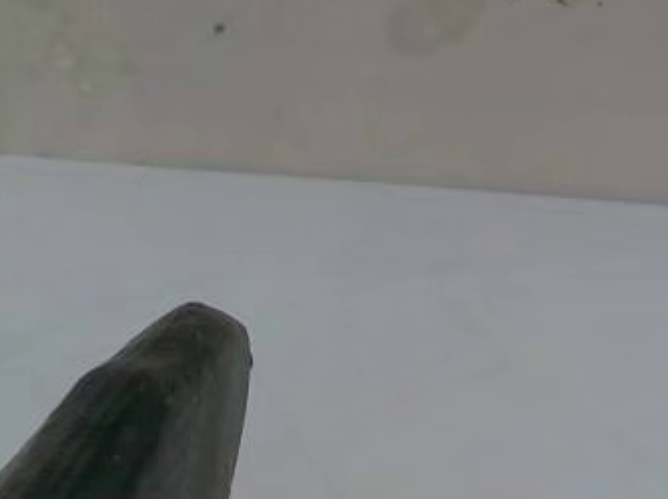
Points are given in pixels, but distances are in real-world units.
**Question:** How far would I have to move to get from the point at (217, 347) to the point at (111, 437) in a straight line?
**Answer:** 24 mm

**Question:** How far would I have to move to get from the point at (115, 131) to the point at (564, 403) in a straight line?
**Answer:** 627 mm

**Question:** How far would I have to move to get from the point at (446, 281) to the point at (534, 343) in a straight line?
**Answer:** 92 mm

